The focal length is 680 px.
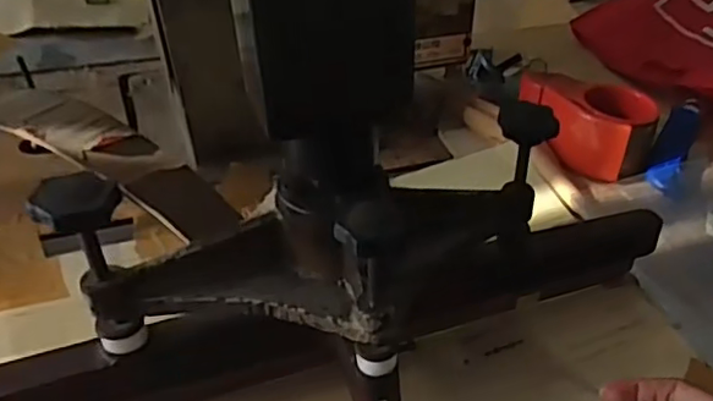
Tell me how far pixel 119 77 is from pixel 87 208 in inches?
19.93

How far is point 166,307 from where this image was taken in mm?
379

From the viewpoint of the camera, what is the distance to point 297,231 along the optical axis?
379mm

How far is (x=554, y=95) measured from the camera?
2.128 ft

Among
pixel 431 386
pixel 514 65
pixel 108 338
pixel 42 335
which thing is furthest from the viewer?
pixel 514 65

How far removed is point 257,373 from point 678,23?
26.06 inches

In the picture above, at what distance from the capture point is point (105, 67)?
82.7 cm

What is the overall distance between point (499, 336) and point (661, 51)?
1.588 feet

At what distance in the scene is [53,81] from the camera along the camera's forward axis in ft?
2.611

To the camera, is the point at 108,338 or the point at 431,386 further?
the point at 431,386

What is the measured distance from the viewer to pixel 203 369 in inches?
17.27

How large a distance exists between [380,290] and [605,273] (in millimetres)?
247

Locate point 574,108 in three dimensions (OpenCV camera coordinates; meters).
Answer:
(0.208, -0.088, 0.637)

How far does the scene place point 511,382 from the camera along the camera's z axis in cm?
43.6

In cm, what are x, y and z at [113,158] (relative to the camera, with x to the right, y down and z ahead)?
(-14.3, -2.3, 46.4)

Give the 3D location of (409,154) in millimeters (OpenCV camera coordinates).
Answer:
(55, -44, 687)

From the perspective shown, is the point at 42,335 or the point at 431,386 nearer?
the point at 431,386

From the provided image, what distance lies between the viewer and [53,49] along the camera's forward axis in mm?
852

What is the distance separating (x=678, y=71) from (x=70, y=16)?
70.4 centimetres

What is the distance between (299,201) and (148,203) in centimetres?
12.3

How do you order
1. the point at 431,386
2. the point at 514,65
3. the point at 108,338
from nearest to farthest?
the point at 108,338 < the point at 431,386 < the point at 514,65

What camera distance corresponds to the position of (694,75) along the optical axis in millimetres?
729
